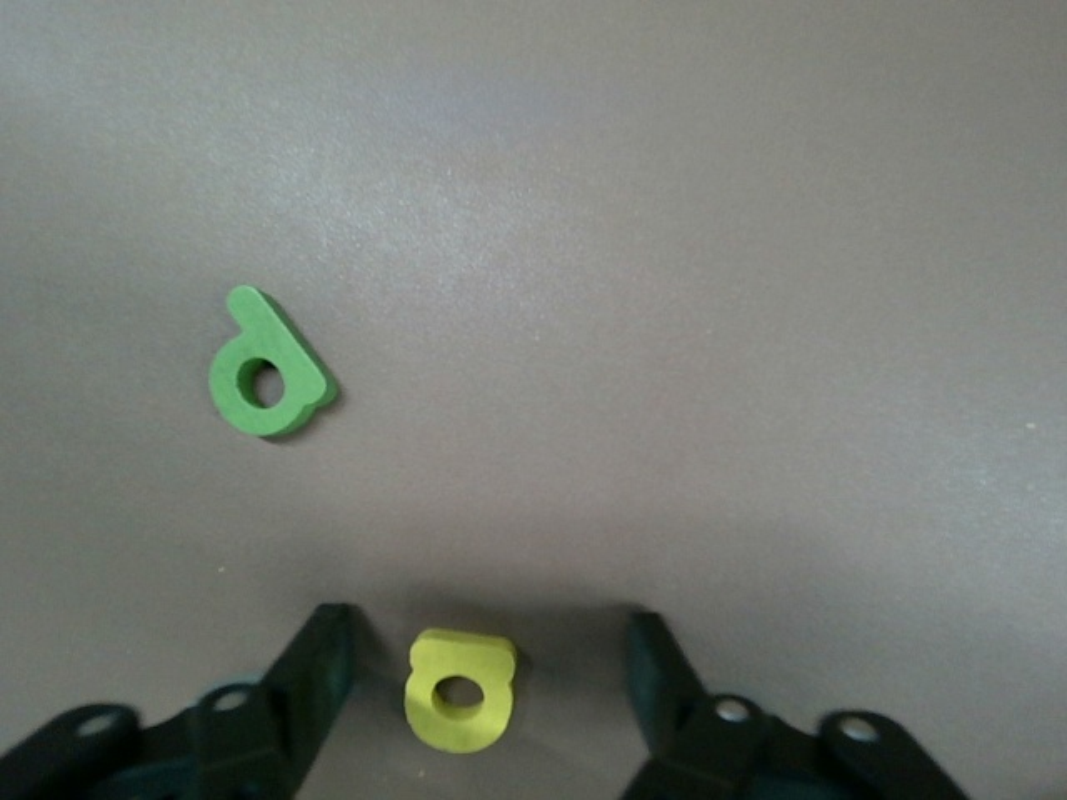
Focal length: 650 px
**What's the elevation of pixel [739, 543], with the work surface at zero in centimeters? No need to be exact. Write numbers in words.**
Zero centimetres.

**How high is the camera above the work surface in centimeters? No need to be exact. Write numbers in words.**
Fifteen centimetres.

